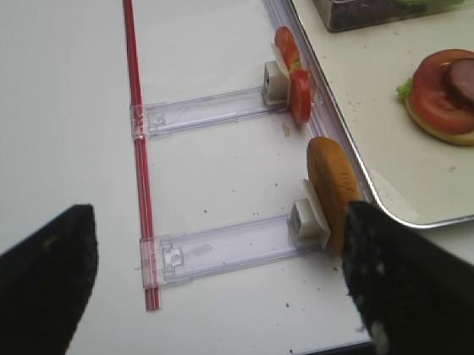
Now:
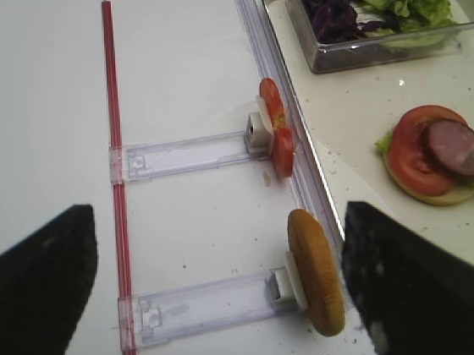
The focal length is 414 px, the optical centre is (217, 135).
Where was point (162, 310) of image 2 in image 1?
[184, 250]
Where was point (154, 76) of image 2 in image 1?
[172, 43]
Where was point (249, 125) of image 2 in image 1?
[266, 77]
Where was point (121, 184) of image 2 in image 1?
[142, 139]
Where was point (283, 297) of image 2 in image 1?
[304, 225]
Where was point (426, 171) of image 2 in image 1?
[450, 108]
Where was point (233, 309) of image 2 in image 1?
[255, 249]
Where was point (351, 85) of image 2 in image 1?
[369, 41]
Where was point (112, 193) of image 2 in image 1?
[133, 147]
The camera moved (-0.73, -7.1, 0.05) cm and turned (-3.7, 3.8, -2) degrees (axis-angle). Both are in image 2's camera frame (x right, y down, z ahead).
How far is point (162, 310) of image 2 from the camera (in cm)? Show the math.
Same point in image 1: (184, 250)
Lens distortion: small
Without the rotation = (184, 250) rotated by (3.7, -3.8, 2) degrees = (153, 221)
Parallax in y = 221 - 310 = -89 px
Pixels from centre = 221 - 135 = 86 px
Depth = (focal length * move down - pixels from centre * move ahead) / parallax = (414 * (-7.1) - 86 * 0.05) / (-89) = (-2939.4 - 4.3) / (-89) = -2943.7 / (-89) = 33.1 cm
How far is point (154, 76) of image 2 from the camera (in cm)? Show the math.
Same point in image 1: (172, 43)
Lens distortion: small
Without the rotation = (172, 43) rotated by (3.7, -3.8, 2) degrees = (147, 11)
Parallax in y = 11 - 76 = -65 px
Pixels from centre = 11 - 135 = -124 px
Depth = (focal length * move down - pixels from centre * move ahead) / parallax = (414 * (-7.1) - (-124) * 0.05) / (-65) = (-2939.4 - (-6.2)) / (-65) = -2933.2 / (-65) = 45.1 cm
